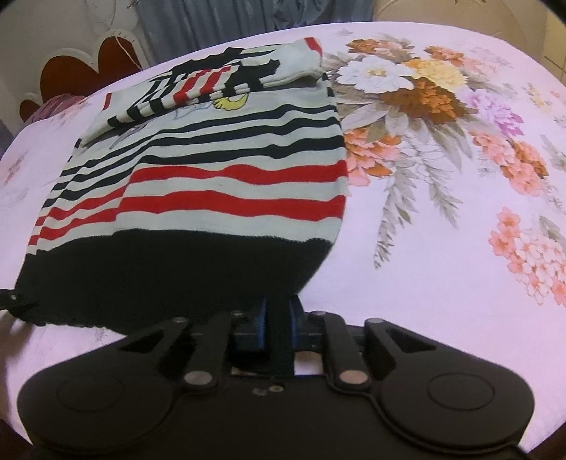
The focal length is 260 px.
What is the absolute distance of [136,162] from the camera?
0.273m

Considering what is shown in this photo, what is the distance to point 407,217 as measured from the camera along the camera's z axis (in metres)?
0.177

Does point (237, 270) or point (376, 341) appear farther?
point (237, 270)

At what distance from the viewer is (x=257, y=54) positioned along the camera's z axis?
421 mm

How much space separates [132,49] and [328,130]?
5.919ft

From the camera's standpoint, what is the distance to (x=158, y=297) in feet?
0.557

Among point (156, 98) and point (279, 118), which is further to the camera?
point (156, 98)

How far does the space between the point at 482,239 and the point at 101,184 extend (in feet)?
1.301

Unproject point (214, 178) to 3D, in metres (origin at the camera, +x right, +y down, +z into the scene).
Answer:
(-0.055, -0.054, 0.219)

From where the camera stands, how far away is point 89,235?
0.218m

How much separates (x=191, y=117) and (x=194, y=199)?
0.549 feet

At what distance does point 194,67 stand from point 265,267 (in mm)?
483

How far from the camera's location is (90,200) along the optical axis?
0.840ft

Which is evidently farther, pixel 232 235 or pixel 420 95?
pixel 420 95

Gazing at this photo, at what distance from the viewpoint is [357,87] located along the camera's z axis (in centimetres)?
29.3

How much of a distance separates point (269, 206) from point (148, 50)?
180.3 cm

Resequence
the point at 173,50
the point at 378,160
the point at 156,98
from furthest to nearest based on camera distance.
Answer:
the point at 173,50, the point at 156,98, the point at 378,160

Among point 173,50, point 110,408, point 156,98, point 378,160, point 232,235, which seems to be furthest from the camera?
point 173,50

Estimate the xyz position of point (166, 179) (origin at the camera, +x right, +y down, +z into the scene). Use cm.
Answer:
(-10.3, -5.7, 22.5)

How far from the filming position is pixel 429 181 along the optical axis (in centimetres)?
19.2

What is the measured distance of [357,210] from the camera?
0.187m

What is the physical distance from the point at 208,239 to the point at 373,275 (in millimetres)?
118

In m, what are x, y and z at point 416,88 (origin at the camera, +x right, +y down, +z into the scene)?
(0.190, -0.209, 0.280)
